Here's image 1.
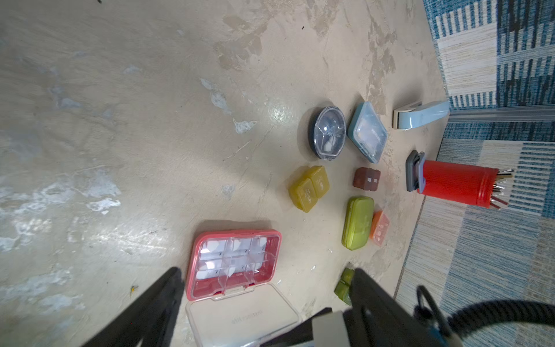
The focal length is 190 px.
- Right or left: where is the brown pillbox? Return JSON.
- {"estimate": "right"}
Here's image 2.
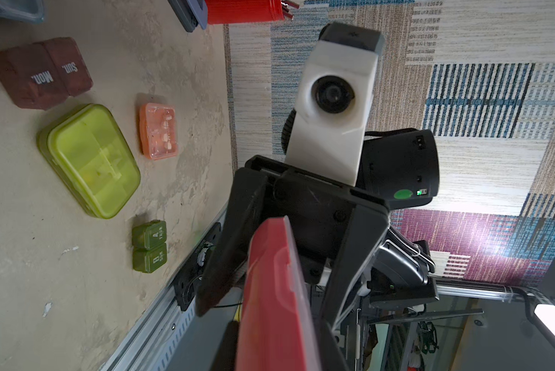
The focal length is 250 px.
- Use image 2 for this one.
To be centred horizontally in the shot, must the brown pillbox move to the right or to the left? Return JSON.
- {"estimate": "right"}
